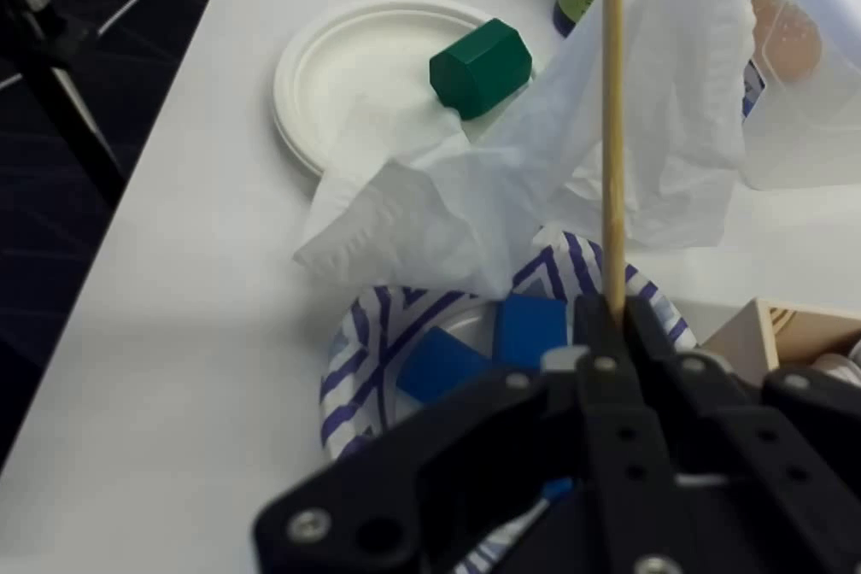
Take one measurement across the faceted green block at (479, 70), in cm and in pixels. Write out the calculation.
True size ≈ 5.5 cm
Endpoints: (438, 98), (524, 42)
Size in pixels = √((524 − 438)² + (98 − 42)²) = 103 px
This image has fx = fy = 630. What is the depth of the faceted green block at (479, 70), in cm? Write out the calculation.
Depth = focal length × true size ÷ size in pixels = 630 × 5.5 ÷ 103 = 33.6 cm
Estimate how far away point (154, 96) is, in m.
1.303
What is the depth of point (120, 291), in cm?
26.6
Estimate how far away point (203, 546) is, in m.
0.226
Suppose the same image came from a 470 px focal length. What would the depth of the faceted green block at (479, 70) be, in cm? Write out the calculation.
Depth = focal length × true size ÷ size in pixels = 470 × 5.5 ÷ 103 = 25.1 cm
